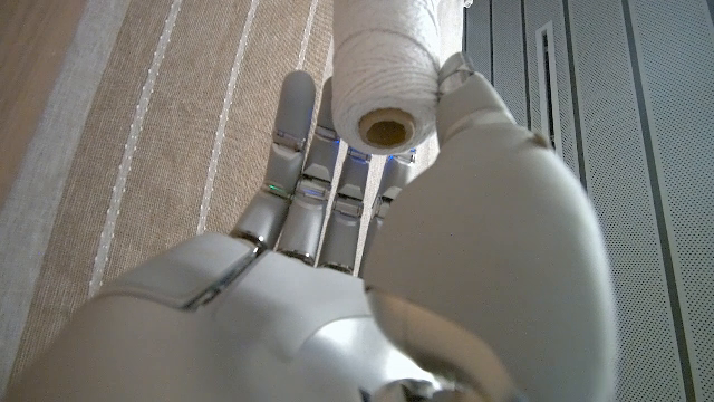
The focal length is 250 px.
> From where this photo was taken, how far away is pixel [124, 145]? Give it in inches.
The depth is 13.7 inches.
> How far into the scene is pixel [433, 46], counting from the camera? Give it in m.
About 0.100 metres.
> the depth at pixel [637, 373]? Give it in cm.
It's roughly 75.0 centimetres from the lens.
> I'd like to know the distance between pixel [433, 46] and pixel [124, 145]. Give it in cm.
About 43.1 centimetres, straight-line.
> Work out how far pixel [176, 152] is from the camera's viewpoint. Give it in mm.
Looks like 378 millimetres.
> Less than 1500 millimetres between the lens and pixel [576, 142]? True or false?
true
